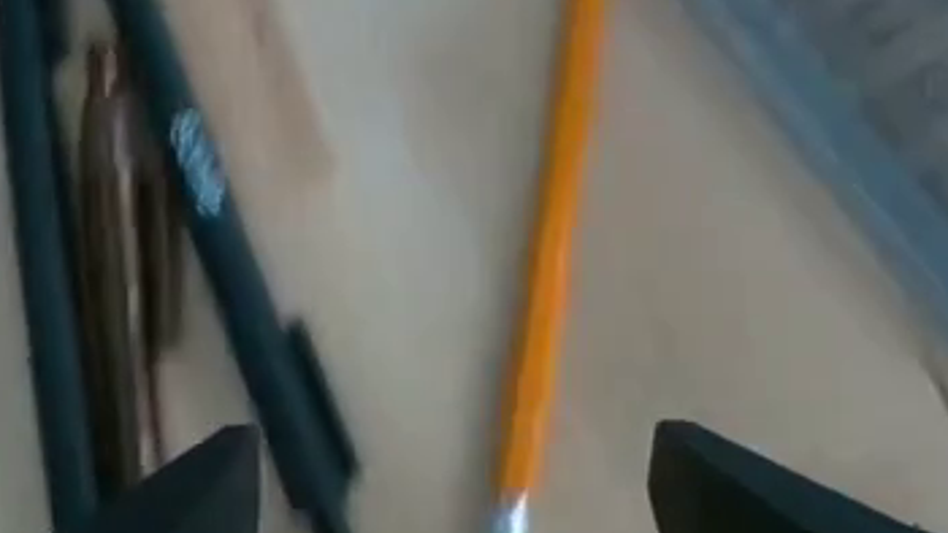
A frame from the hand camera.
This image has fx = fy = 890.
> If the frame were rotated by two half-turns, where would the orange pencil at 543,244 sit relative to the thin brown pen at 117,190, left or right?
Right
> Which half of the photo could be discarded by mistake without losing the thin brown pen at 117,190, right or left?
Right
